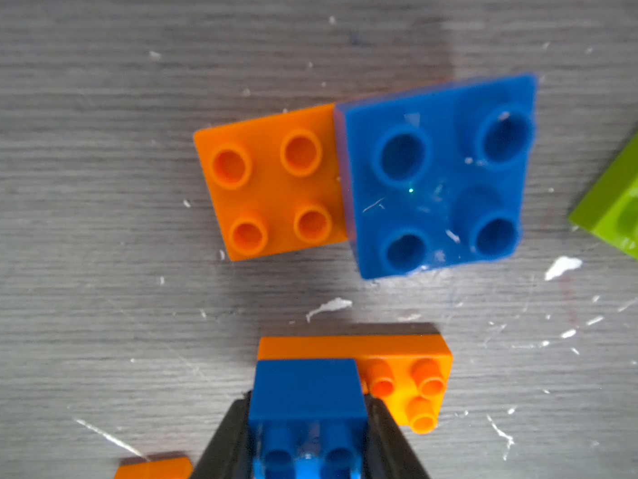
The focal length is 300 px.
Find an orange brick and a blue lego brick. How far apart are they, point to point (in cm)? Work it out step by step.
Orange brick: pixel (268, 160), depth ≈ 6.5 cm
Blue lego brick: pixel (307, 408), depth ≈ 7.5 cm
Difference across the image ≈ 5.5 cm
Depth difference = 7.5 - 6.5 = 1.0 cm
Total distance = √(difference across the image² + depth difference²) = √(5.5² + 1.0²) = 5.6 cm
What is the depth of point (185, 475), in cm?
12.0
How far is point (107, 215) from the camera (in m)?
0.08
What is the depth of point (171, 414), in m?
0.11
